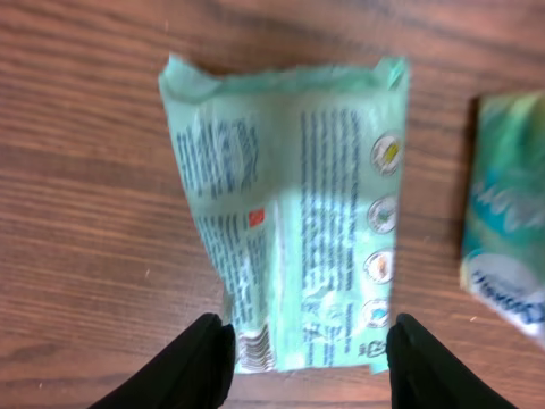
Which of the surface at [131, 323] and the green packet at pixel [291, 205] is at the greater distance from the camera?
Looks like the surface at [131, 323].
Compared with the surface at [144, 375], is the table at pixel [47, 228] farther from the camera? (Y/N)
Y
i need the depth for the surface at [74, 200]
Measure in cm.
15.4 cm.
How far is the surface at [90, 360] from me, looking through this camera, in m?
The surface at [90, 360] sits about 0.180 m away.
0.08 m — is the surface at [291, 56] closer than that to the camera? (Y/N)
N
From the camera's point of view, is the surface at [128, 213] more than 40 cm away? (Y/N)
N
